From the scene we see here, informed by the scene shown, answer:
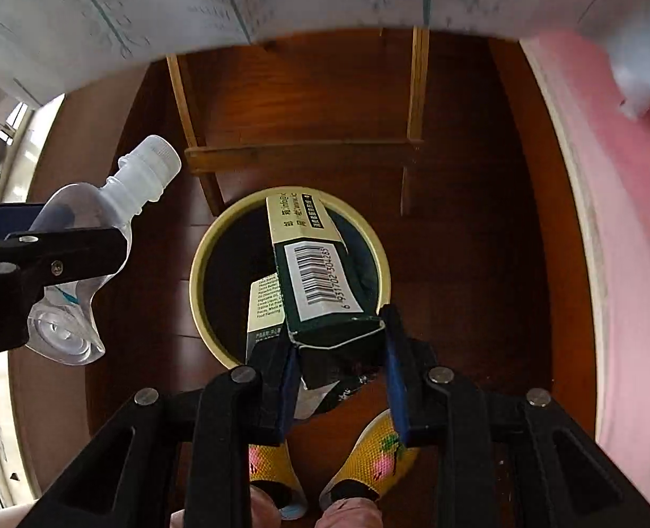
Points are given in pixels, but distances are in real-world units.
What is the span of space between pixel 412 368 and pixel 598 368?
368 millimetres

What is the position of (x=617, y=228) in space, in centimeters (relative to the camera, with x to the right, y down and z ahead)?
(31.2, -2.6, 24.3)

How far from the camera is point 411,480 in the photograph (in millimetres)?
521

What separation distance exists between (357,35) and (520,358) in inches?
36.10

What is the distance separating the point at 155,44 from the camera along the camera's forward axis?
0.140 m

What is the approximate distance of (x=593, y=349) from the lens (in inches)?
11.70

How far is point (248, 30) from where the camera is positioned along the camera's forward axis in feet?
0.454

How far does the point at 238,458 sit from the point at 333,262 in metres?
0.077

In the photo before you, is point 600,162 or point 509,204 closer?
point 600,162

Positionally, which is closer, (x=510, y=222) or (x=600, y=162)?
(x=600, y=162)

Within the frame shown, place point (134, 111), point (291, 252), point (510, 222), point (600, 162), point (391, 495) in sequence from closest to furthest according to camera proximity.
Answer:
point (291, 252) → point (600, 162) → point (391, 495) → point (510, 222) → point (134, 111)

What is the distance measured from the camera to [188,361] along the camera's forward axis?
632 mm

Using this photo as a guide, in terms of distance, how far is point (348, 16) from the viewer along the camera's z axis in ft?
0.421

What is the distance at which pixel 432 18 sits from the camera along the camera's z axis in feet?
0.405

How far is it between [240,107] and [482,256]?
66.5 centimetres

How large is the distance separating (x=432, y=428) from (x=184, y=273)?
2.262 feet

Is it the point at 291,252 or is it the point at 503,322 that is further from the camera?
the point at 503,322

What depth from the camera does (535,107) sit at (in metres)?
0.401

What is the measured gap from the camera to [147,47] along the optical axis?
0.142 metres

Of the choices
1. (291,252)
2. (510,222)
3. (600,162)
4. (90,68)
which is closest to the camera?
(291,252)

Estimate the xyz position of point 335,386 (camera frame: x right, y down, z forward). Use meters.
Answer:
(0.003, 0.043, 0.110)

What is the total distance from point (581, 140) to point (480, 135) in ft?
1.311

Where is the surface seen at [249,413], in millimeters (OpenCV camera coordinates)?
(-19, 38, 74)
